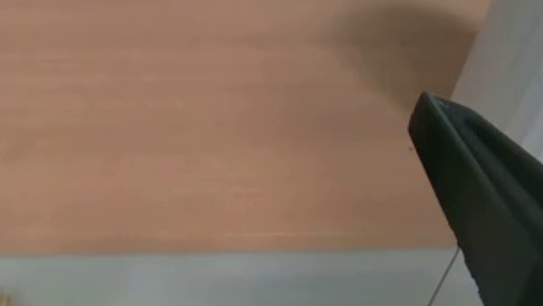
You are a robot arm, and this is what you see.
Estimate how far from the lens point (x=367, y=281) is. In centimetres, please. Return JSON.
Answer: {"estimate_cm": 47.0}
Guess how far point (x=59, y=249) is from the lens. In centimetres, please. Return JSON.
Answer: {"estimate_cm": 37.5}
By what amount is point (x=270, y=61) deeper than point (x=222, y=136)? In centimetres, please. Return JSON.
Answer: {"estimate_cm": 8.8}
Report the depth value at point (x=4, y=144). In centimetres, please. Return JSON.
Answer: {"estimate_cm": 43.9}
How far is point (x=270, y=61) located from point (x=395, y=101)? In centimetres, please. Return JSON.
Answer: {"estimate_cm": 12.0}
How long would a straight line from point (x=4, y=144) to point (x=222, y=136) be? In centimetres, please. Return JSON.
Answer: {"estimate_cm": 18.1}
